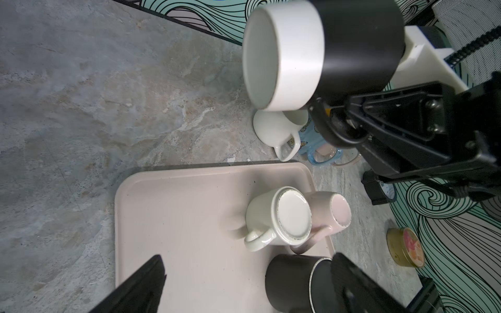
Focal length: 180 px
the white mug at (277, 125) L-R distance from jaws:
6 centimetres right
fingertip plane to the white mug at (277, 125):
27 centimetres
viewer distance to the tray at (180, 210):
27 centimetres
required lateral move for the tray at (180, 210):
left
